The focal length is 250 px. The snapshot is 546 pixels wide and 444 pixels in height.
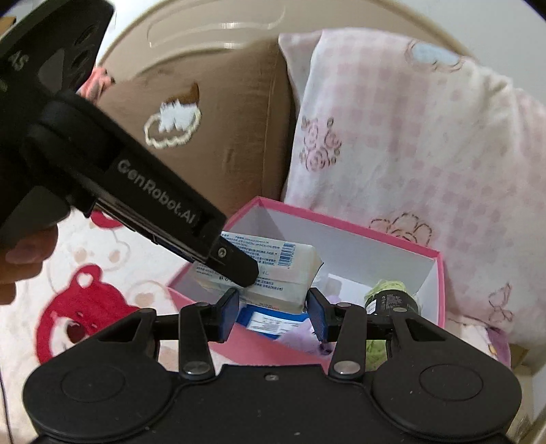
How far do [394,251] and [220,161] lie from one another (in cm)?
28.8

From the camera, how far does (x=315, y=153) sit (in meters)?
0.329

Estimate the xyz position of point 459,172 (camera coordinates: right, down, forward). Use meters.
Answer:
(0.238, -0.081, 0.249)

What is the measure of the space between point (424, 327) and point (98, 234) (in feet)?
1.967

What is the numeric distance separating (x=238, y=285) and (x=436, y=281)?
10.49 inches

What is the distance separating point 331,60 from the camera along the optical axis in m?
0.269

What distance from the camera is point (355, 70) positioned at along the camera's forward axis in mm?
257

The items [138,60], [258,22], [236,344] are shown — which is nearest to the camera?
[236,344]

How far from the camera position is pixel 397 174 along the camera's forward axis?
293 mm

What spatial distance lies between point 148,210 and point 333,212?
1.013 ft

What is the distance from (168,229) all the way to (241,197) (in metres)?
0.316

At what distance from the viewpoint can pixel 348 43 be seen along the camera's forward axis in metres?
0.251

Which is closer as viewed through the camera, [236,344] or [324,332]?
[324,332]

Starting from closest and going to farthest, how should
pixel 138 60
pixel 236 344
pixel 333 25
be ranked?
pixel 236 344 → pixel 333 25 → pixel 138 60

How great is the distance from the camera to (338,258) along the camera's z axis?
379mm

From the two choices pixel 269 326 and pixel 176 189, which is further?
pixel 269 326

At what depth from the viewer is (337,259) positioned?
0.382m

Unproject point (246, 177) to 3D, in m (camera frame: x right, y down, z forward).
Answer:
(-0.037, -0.090, 0.381)

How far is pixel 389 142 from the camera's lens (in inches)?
10.98

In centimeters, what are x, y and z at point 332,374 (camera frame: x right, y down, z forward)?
(1.5, 3.4, 5.5)

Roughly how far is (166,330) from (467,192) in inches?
13.77

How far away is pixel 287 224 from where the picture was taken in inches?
15.21

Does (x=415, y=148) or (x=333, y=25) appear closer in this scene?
(x=415, y=148)
